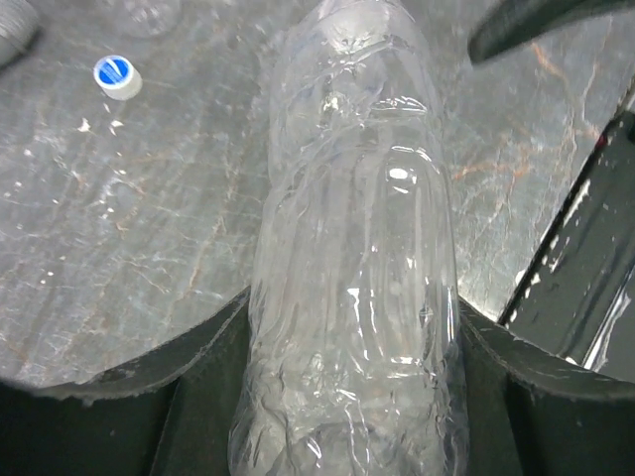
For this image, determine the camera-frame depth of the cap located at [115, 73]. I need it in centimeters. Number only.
33.2

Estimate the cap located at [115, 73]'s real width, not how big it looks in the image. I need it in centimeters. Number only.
2.9

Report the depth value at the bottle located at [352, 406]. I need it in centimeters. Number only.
8.8

